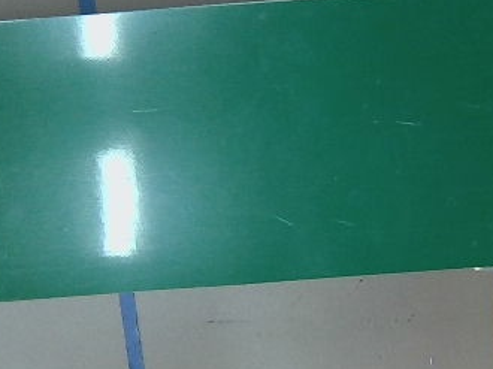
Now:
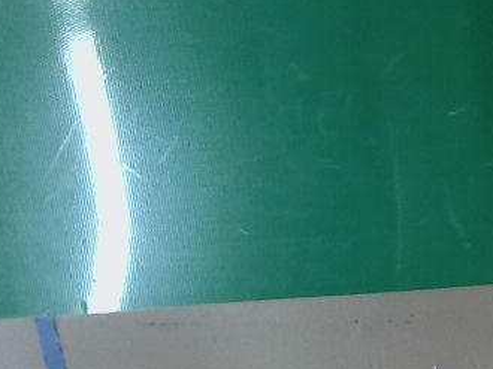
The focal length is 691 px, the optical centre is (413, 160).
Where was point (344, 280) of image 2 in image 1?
[362, 265]
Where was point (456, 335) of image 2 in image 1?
[447, 331]
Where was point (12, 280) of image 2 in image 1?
[127, 264]
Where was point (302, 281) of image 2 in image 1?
[332, 266]
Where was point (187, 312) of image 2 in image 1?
[239, 312]
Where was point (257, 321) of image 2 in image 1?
[293, 319]
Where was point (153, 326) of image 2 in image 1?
[212, 323]
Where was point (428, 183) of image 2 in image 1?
[421, 194]
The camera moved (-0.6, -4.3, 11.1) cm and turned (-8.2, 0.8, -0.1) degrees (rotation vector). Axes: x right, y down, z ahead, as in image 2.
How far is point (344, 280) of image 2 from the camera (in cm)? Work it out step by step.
In image 1: (362, 265)
Lens distortion: small
Without the rotation = (362, 265) rotated by (8.2, -0.8, 0.1) degrees = (353, 165)
Disparity in y = 165 − 280 = -115 px
Pixels from centre = 165 − 160 = 5 px
Depth = (focal length × move down − pixels from centre × move ahead) / disparity = (691 × (-4.3) − 5 × 11.1) / (-115) = (-2971.3 − 55.5) / (-115) = -3026.8 / (-115) = 26.3 cm
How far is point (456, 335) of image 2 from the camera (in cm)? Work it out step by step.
In image 1: (447, 331)
Lens distortion: small
Without the rotation = (447, 331) rotated by (8.2, -0.8, 0.1) degrees = (436, 229)
Disparity in y = 229 − 335 = -106 px
Pixels from centre = 229 − 160 = 69 px
Depth = (focal length × move down − pixels from centre × move ahead) / disparity = (691 × (-4.3) − 69 × 11.1) / (-106) = (-2971.3 − 765.9) / (-106) = -3737.2 / (-106) = 35.3 cm
